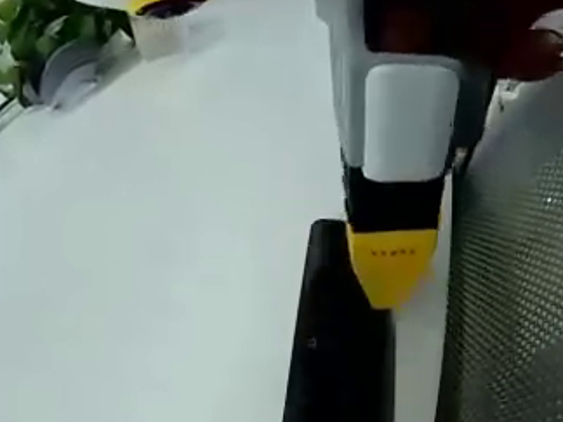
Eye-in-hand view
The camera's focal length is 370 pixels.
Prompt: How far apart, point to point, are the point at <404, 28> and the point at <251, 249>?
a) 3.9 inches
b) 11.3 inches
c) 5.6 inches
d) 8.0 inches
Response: c

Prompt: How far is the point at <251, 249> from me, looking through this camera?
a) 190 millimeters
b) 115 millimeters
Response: a

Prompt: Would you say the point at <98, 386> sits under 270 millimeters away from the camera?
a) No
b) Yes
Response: b

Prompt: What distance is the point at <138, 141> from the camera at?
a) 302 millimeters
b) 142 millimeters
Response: a

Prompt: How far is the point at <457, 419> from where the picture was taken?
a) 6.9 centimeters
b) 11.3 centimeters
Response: b

